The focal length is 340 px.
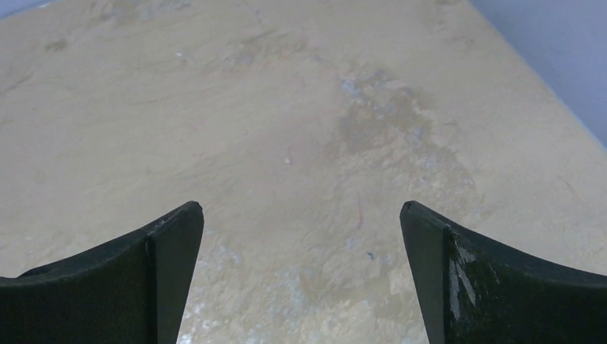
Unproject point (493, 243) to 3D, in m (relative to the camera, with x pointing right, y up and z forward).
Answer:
(0.054, -0.020, 0.096)

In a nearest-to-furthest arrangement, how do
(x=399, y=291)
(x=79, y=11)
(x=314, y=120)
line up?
(x=399, y=291) → (x=314, y=120) → (x=79, y=11)

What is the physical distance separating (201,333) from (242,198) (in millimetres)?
101

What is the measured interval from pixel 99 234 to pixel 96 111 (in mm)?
120

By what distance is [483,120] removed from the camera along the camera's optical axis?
0.288 m

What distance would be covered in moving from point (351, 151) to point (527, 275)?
0.219 meters

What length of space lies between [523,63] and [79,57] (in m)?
0.431

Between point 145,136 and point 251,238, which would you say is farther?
point 145,136

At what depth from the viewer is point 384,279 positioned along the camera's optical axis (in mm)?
244

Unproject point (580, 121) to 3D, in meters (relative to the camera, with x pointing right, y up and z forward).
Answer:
(0.237, 0.043, 0.287)

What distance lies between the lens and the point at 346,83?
1.020 feet

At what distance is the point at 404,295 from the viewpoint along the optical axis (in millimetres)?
239

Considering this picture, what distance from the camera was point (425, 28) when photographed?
0.329 m

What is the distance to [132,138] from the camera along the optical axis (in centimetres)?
30.3

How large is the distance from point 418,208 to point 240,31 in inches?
11.15

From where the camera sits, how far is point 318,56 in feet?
1.065

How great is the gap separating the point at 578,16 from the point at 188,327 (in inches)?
15.39

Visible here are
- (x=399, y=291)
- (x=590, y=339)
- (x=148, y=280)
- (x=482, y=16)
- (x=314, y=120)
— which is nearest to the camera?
(x=590, y=339)

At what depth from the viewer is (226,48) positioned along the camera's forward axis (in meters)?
0.336

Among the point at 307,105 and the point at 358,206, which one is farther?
the point at 307,105

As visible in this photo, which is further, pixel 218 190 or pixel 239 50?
pixel 239 50

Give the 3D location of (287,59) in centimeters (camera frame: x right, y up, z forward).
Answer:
(-1.5, 10.7, 32.5)

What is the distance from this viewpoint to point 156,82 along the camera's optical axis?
326 millimetres
